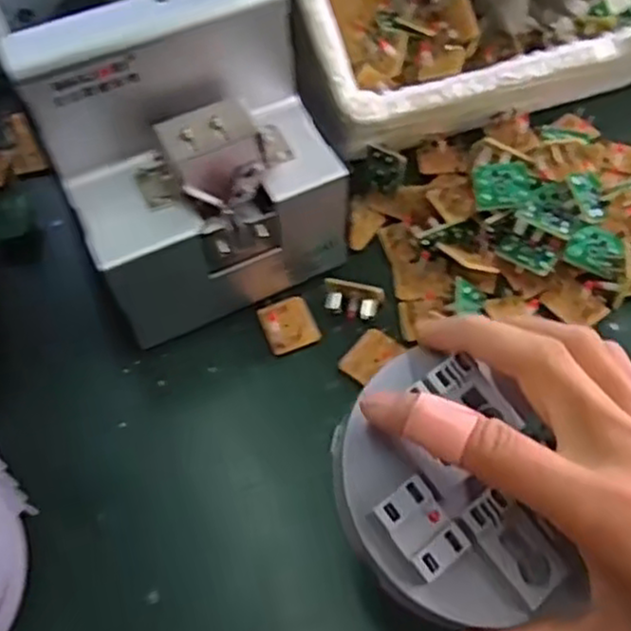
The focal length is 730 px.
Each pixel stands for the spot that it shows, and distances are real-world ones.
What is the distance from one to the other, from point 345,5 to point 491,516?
32.9 cm

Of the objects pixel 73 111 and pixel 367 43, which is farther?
pixel 367 43

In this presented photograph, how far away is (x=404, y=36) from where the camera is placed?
43.3 cm

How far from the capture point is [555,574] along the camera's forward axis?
0.247 metres

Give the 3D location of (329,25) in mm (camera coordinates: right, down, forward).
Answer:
(8, -157, 390)

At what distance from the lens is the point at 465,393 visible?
10.54 inches

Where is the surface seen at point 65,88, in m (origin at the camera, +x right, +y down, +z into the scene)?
(-0.104, -0.094, 0.306)

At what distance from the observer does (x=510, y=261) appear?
0.386 meters

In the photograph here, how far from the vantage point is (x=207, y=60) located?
0.348m

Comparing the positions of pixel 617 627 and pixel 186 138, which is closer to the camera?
pixel 617 627

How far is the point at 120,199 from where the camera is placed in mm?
339

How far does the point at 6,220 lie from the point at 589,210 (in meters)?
0.330

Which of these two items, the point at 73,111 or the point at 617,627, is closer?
the point at 617,627

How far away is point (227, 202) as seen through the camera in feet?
1.110

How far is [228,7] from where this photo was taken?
321 millimetres

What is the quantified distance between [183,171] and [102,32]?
6.5 centimetres

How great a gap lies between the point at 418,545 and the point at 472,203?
0.697 ft

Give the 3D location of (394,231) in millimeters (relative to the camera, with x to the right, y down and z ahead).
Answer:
(45, -48, 412)

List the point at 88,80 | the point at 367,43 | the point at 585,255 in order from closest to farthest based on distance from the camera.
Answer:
the point at 88,80
the point at 585,255
the point at 367,43

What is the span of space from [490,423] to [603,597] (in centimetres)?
6.6

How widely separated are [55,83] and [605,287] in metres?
0.282

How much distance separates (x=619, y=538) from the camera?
0.215m

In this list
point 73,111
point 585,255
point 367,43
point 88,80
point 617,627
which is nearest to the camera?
point 617,627
